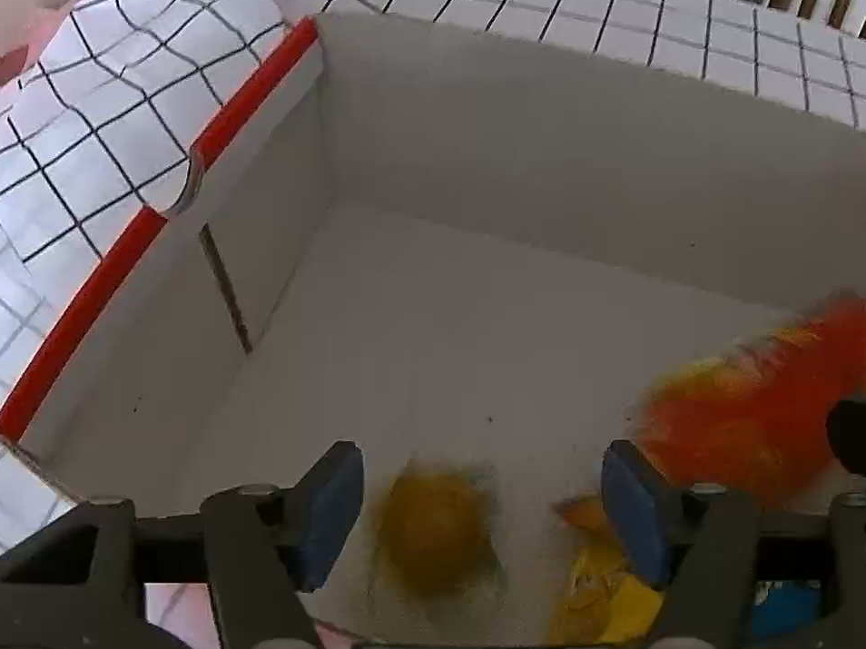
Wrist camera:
Planning a pinch grasp: is the blurred yellow-brown snack narrower than the 1 inch finger gap?
nope

Distance of the blurred yellow-brown snack from the lens, in inches?
The z-distance from the camera to the blurred yellow-brown snack is 9.2 inches.

what is distance between the open cardboard box @ (156, 225) and the blurred yellow-brown snack @ (437, 534)
Measure in inches.
The distance separating the open cardboard box and the blurred yellow-brown snack is roughly 5.6 inches.

